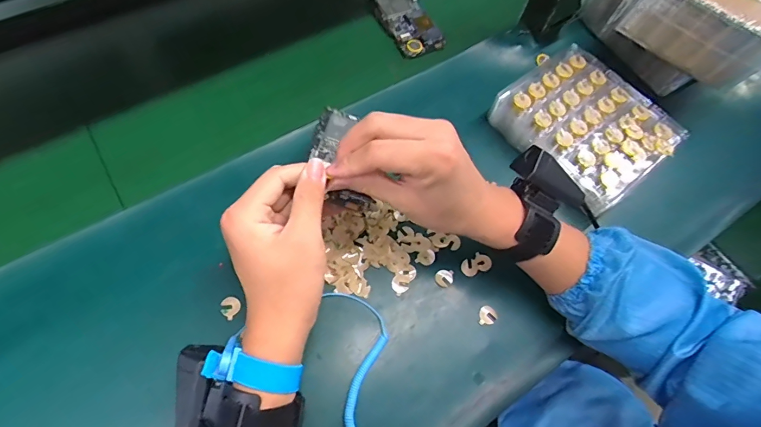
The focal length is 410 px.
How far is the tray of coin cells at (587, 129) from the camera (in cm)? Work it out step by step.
Opposite edges: (521, 76), (643, 177)
Physical size: about 18.4 cm
Apparent size = sqrt((643 - 521)^2 + (177 - 76)^2) = 158 px
Depth = focal length * physical size / apparent size = 410 * 18.4 / 158 = 47.7 cm
